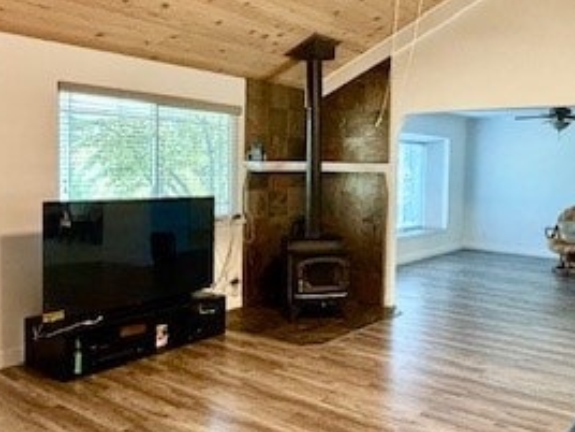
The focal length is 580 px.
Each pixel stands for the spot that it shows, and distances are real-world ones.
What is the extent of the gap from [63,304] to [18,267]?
55cm

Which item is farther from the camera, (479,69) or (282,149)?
(282,149)

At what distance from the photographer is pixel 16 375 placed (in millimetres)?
4276

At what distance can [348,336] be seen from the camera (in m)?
4.92

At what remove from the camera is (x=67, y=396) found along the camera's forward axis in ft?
12.7

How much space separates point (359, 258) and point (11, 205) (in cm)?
316

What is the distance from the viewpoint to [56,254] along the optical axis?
414cm

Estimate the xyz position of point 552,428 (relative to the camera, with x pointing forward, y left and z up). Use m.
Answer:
(3.11, -1.51, -1.19)

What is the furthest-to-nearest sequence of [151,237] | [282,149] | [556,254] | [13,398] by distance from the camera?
[556,254] > [282,149] > [151,237] > [13,398]

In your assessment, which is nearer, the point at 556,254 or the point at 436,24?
the point at 436,24

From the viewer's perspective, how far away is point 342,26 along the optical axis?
195 inches

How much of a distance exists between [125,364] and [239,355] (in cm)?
79

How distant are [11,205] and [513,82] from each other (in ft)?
12.9

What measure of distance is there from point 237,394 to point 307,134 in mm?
2577

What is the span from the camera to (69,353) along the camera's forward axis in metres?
4.13

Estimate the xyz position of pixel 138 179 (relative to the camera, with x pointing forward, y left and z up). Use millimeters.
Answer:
(5064, 1173, 320)

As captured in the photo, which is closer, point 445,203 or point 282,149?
point 282,149

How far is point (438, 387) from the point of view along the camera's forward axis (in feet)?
12.3

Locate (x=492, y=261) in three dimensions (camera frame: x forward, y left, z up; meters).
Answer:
(8.41, -3.15, -0.67)

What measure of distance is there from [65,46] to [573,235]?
6329 millimetres

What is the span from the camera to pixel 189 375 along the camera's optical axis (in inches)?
164

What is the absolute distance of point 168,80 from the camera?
5.07 meters

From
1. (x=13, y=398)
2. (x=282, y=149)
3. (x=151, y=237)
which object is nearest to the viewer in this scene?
(x=13, y=398)
